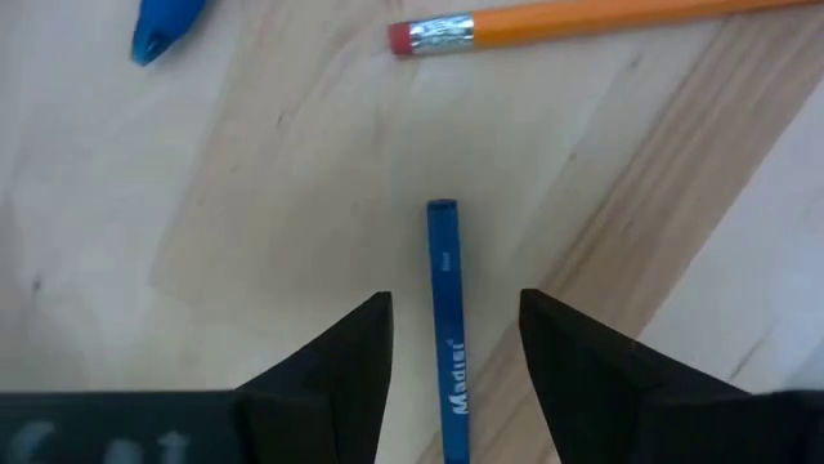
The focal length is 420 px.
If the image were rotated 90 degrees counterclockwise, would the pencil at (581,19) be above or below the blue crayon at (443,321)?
above
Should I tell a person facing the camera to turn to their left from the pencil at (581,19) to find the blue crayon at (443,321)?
no
